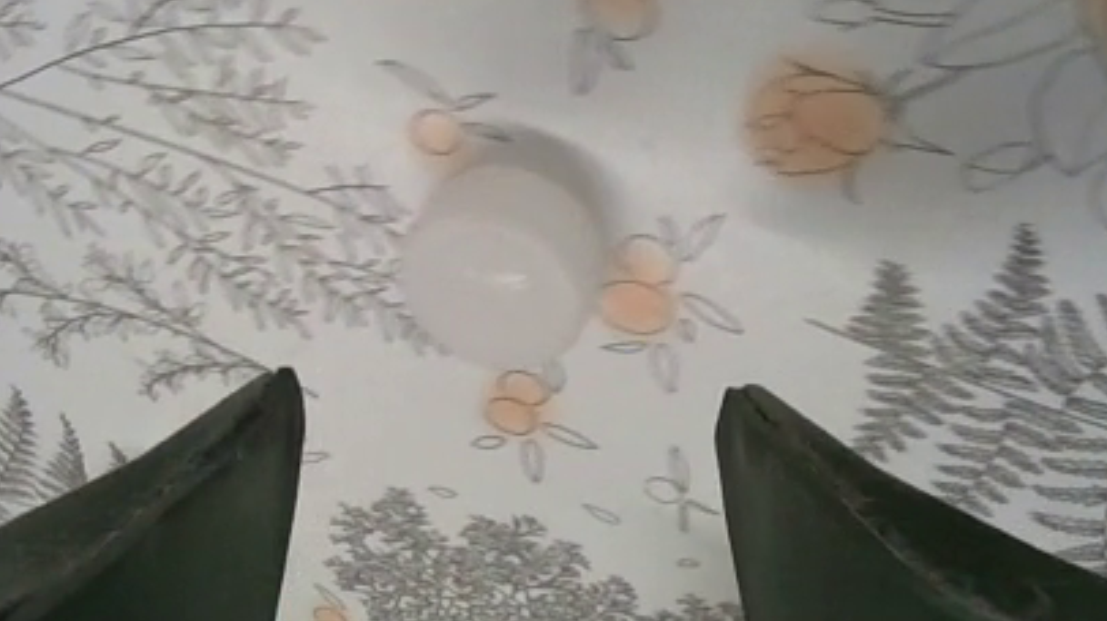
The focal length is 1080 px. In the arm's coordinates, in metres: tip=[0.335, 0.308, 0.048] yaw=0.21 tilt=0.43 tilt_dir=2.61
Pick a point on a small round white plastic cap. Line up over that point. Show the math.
Small round white plastic cap: pixel (503, 260)
Spot straight below the gripper: (574, 275)
Gap right in the image ~ -0.012 m
Gap up in the image ~ 0.000 m
Image right, in the arm's axes = (cos(yaw), sin(yaw)) = (cos(0.21), sin(0.21)) = (0.978, 0.208)
Image up, in the arm's axes = (-sin(yaw), cos(yaw)) = (-0.208, 0.978)
Move = gap right * image right + gap up * image up = -0.012 * (0.978, 0.208) + 0.000 * (-0.208, 0.978) = (-0.012, -0.002) m
New position = tip + move = (0.335, 0.308) + (-0.012, -0.002) = (0.323, 0.306) m
Distance to move = sqrt((-0.012)**2 + (-0.002)**2) = 0.012 m
Lined up already (within 0.02 m)? 0.012 < 0.02, so yes
